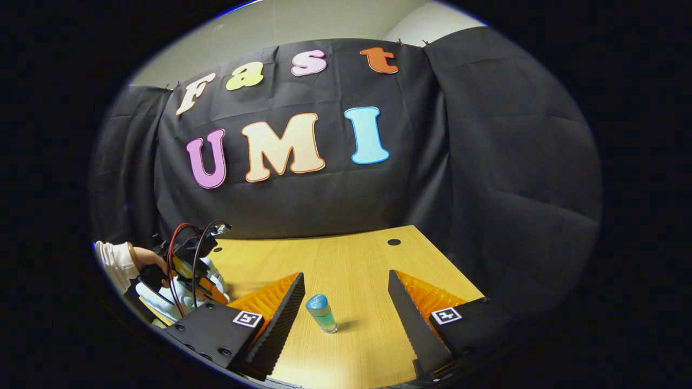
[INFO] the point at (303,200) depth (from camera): 763 mm.
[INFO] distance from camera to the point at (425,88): 685 mm.
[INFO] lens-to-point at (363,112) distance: 698 mm.
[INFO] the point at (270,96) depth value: 650 mm.
